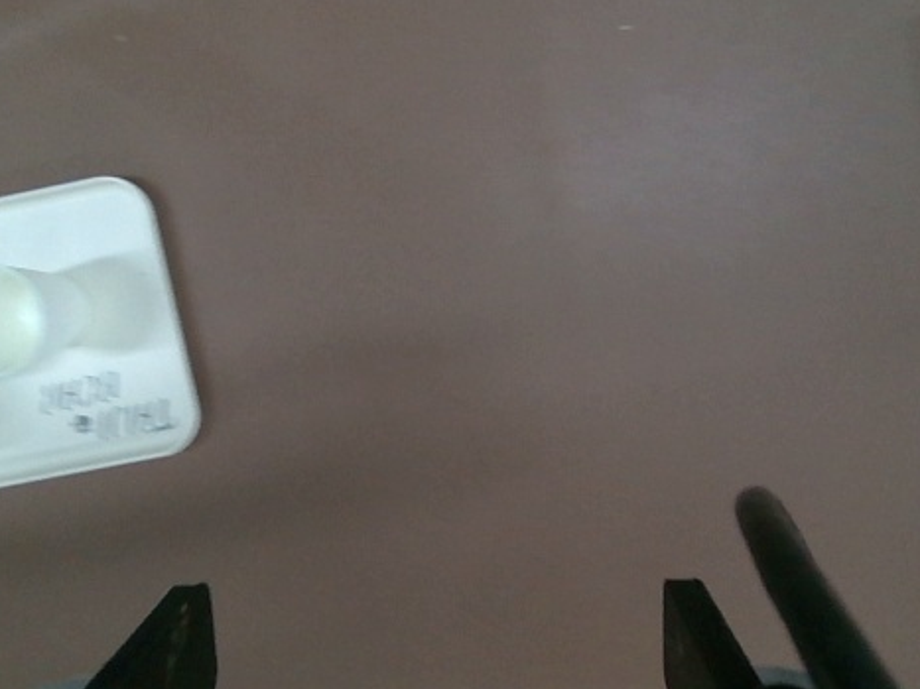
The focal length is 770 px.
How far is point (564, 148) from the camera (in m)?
0.578
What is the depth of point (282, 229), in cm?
58.8
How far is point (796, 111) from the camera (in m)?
0.572
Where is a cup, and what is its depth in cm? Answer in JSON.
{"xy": [6, 319], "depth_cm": 52.2}
